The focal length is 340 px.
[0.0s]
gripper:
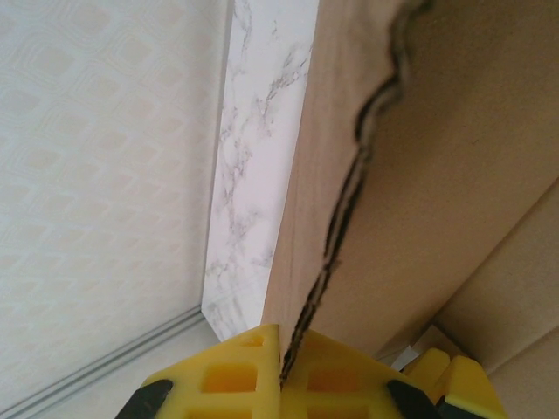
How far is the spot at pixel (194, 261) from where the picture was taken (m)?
0.690 meters
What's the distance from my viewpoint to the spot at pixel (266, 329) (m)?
0.087 meters
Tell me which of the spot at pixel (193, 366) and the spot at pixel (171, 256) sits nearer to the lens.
the spot at pixel (193, 366)
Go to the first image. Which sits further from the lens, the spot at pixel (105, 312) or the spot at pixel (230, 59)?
the spot at pixel (105, 312)
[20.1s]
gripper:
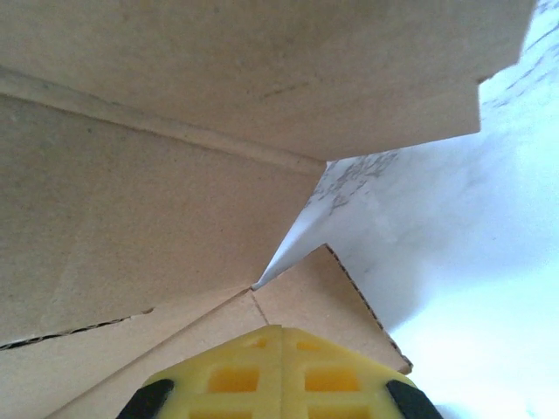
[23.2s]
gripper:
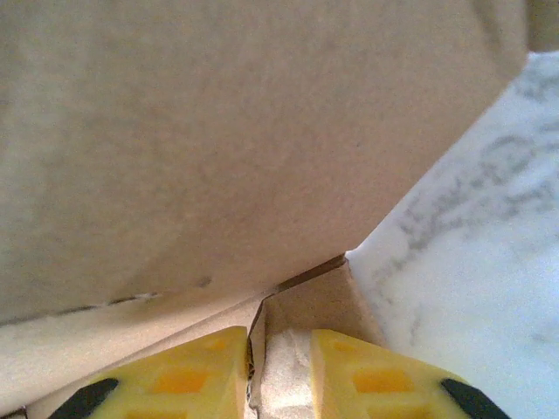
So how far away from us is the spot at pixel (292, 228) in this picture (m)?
0.067 meters
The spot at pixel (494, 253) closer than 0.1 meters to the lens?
yes
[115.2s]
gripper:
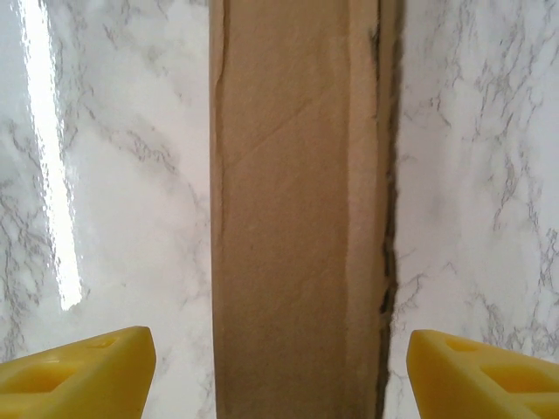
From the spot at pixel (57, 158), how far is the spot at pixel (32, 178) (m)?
0.021 meters
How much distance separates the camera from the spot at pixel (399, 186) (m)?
0.281 meters
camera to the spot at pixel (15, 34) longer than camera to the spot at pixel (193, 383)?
no
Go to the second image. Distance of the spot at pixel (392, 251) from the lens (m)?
0.112 meters
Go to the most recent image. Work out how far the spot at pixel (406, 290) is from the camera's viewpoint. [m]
0.292 meters
